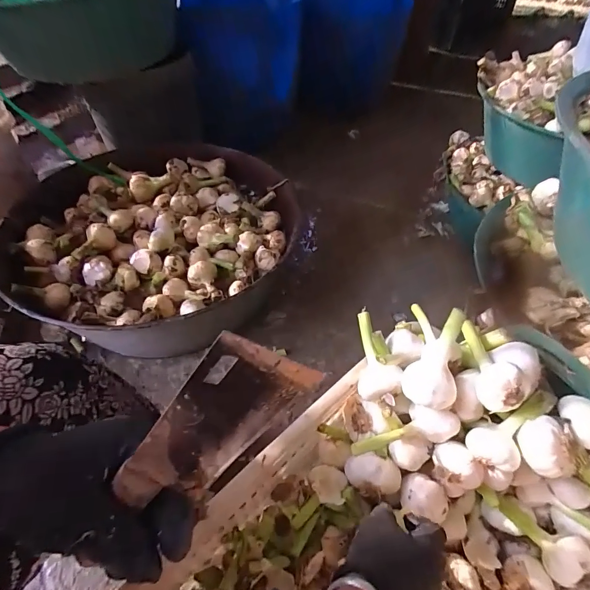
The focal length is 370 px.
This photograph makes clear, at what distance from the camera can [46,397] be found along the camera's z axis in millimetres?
304

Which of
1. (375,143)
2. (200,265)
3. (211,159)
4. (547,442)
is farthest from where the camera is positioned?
(375,143)

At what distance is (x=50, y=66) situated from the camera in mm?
740

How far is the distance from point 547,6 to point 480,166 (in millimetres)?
1618

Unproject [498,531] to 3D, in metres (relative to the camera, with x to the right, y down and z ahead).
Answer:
(0.272, 0.318, 0.491)

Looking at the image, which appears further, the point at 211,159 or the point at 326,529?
the point at 211,159

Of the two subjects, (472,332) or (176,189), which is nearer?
(472,332)

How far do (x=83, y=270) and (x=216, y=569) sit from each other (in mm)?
605

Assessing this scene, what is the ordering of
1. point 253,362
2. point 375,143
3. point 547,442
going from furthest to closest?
point 375,143
point 547,442
point 253,362

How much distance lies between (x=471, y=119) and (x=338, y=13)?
2.530ft

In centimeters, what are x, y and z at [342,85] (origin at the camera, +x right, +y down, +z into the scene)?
(15.4, -68.1, 118.9)

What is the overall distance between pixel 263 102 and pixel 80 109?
76.3 cm

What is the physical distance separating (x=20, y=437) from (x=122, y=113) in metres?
0.945

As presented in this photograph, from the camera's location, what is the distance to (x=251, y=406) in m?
0.170

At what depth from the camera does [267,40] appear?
935 millimetres

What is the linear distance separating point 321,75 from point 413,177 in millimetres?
630

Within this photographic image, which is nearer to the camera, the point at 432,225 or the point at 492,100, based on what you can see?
the point at 492,100

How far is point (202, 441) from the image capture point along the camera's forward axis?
187mm

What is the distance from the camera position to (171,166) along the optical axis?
3.254 ft

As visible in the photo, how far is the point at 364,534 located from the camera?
1.114ft

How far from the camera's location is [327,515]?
0.472 metres

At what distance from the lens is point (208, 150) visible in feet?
3.244

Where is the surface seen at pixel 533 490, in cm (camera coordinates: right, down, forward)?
(30.4, 24.9, 46.6)
